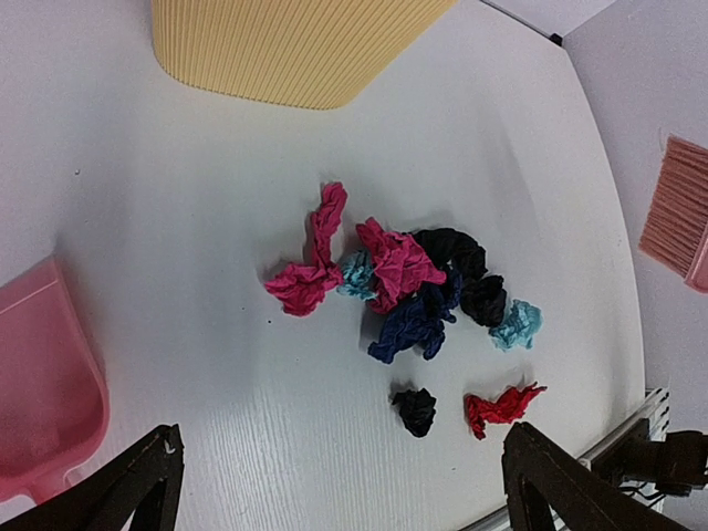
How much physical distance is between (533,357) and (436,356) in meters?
0.139

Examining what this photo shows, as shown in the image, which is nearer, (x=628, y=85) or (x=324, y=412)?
(x=324, y=412)

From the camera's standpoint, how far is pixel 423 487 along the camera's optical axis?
27.8 centimetres

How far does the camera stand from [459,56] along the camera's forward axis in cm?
42.4

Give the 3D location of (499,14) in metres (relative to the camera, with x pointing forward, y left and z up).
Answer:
(0.515, -0.267, 0.418)

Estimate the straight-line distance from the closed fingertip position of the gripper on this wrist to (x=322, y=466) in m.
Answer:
0.186

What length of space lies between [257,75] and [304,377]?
22.4 centimetres

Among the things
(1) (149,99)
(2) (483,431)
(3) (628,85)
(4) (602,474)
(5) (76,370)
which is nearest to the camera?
(5) (76,370)

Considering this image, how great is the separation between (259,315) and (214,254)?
0.053 m

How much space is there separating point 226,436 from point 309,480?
0.070 meters

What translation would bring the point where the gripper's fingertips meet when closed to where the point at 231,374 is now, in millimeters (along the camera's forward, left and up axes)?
(146, 75, -25)

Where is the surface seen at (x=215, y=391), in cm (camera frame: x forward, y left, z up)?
(23.2, 8.6, -8.8)

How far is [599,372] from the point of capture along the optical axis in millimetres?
419

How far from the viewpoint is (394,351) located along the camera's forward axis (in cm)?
27.8

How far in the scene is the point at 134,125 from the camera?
24.3 cm

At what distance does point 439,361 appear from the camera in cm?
31.0

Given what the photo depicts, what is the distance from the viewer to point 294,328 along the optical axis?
265mm

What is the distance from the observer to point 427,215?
338mm

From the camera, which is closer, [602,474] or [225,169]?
[225,169]

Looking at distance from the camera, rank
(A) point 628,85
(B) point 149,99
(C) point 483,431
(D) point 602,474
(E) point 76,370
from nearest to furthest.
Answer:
(E) point 76,370 → (B) point 149,99 → (C) point 483,431 → (D) point 602,474 → (A) point 628,85

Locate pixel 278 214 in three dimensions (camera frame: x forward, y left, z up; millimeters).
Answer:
(278, 49, 34)

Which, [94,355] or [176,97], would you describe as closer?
[94,355]

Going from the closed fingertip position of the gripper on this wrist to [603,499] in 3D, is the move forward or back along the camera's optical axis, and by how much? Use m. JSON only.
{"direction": "back", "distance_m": 0.041}

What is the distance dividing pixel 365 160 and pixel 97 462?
12.41 inches

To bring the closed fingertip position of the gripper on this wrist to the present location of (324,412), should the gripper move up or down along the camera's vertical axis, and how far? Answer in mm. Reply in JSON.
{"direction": "down", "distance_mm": 59}

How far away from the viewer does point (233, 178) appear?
0.269m

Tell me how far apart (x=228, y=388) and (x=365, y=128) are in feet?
0.809
